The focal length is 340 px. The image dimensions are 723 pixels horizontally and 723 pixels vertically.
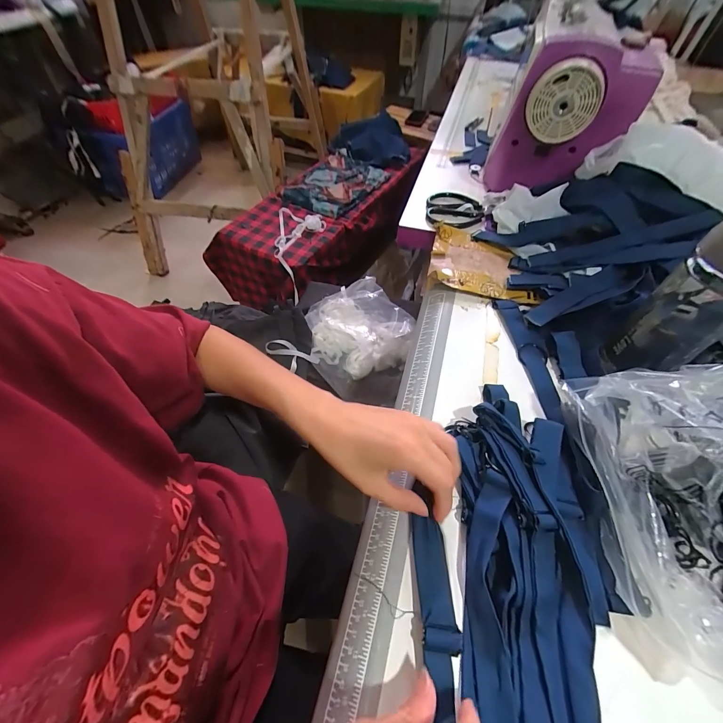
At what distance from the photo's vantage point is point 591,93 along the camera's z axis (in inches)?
18.41

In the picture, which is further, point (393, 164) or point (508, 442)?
point (393, 164)

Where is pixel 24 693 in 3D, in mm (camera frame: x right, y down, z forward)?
(-160, 157, 159)

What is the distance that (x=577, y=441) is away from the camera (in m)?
0.32

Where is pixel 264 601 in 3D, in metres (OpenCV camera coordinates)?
(-0.120, 0.297, 0.416)

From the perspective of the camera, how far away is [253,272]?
109.4cm

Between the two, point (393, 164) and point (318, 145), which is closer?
point (393, 164)

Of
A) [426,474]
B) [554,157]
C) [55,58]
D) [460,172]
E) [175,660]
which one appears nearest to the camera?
[426,474]

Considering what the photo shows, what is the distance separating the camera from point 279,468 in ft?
1.89

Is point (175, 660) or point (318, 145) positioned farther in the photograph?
point (318, 145)

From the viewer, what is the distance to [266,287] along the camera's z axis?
1.13 m

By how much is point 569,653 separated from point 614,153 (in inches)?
25.27

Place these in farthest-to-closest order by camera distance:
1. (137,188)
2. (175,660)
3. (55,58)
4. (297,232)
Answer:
(55,58) > (137,188) > (297,232) > (175,660)

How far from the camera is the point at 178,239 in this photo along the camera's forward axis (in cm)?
154.2

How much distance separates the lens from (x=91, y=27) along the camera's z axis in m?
1.68

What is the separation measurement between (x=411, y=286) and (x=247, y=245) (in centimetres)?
54.4

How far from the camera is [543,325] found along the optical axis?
0.42 meters

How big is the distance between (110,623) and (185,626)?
0.537 feet

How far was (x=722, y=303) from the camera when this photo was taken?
28.3 cm

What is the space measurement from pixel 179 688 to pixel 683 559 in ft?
1.51

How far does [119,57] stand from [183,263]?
0.77m

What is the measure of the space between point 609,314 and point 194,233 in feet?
5.19

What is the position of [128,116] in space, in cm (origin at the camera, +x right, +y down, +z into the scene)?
(-81.6, -85.7, 117.6)
